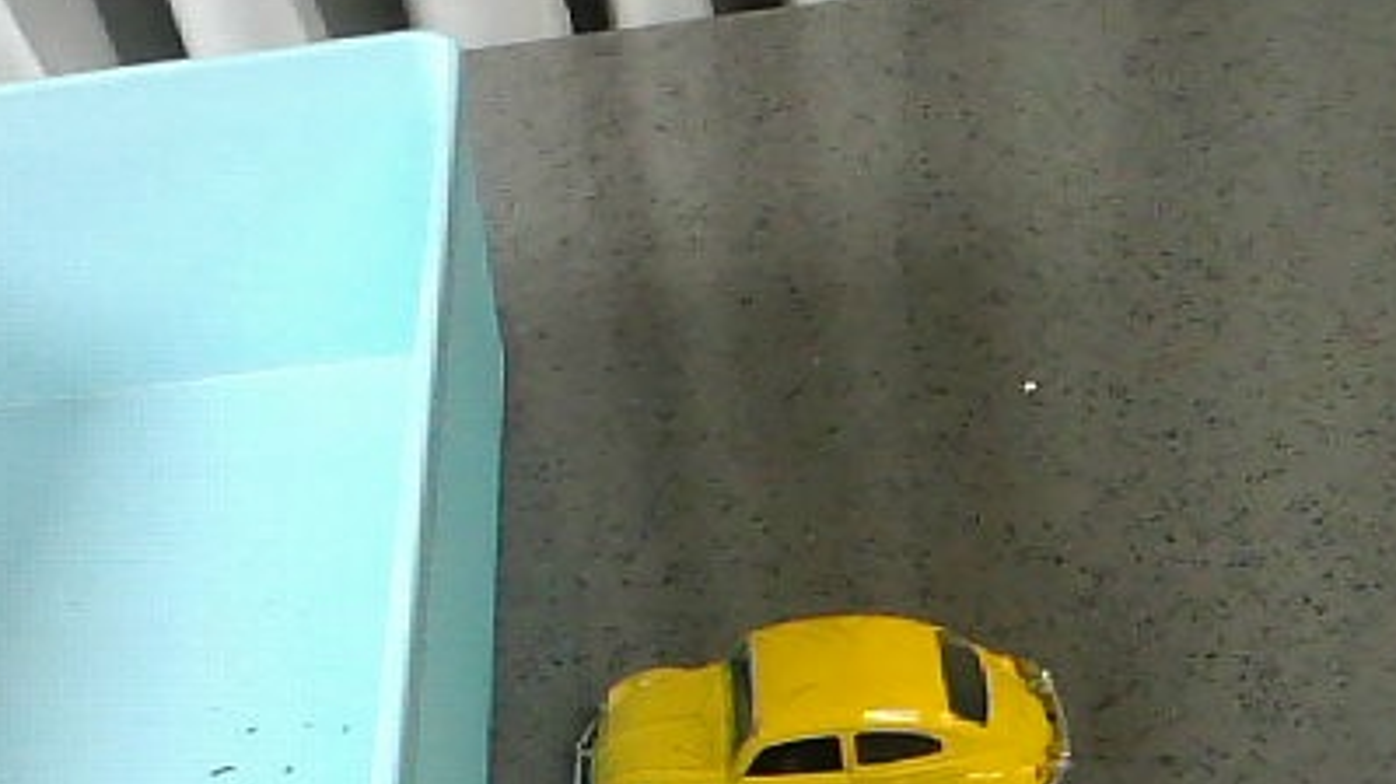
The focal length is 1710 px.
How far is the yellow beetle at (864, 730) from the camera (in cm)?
39.4
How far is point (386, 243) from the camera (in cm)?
50.7
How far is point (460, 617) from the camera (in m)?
0.364
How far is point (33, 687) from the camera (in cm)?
44.1
